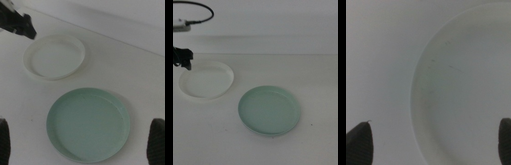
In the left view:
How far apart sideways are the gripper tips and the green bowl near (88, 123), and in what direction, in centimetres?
right 4.4 cm
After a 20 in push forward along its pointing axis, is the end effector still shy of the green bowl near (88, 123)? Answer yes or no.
no
